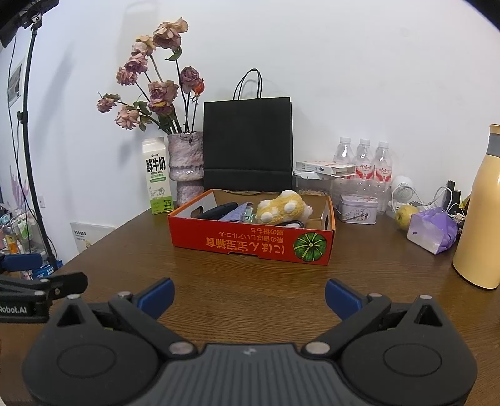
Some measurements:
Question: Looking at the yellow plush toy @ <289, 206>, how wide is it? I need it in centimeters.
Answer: 6.2

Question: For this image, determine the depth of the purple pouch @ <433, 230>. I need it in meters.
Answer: 0.405

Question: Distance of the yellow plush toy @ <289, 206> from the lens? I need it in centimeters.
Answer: 45.5

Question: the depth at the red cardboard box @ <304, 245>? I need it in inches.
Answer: 15.7

